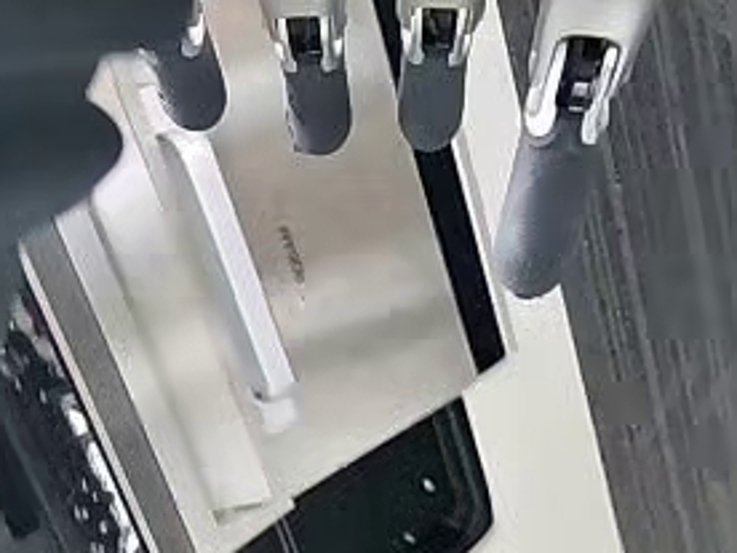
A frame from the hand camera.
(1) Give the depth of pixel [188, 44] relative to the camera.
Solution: 5.9 in
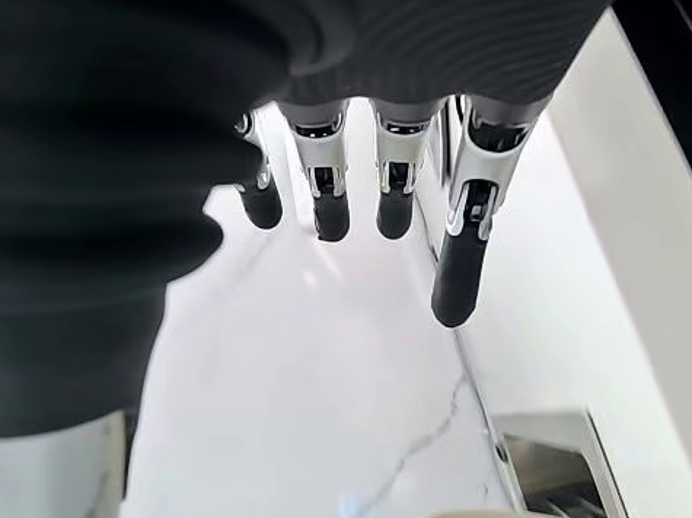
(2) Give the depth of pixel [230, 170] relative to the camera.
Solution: 2.6 in
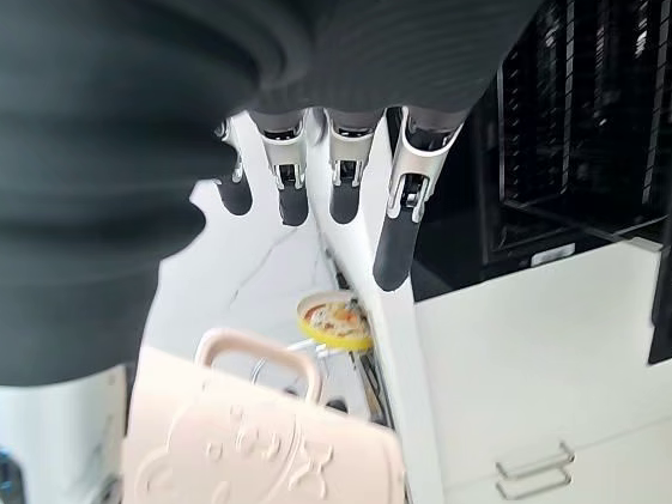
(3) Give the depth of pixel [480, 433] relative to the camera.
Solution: 26.6 in
